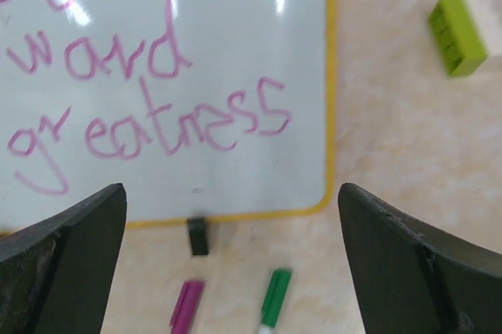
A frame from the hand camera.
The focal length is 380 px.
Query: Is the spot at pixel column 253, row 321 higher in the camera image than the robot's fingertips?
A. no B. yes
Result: A.
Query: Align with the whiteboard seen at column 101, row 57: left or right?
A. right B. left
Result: B.
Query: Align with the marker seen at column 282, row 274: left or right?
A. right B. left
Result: A.
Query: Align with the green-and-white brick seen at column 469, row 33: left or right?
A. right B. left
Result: A.
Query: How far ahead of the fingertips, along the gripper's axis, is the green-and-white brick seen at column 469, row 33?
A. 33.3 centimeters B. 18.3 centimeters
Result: B.
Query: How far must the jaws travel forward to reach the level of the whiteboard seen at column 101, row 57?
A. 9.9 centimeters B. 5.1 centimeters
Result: A.
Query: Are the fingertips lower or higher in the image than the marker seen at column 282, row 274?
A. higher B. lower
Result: A.
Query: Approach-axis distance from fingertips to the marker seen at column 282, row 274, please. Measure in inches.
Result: 0.8 inches
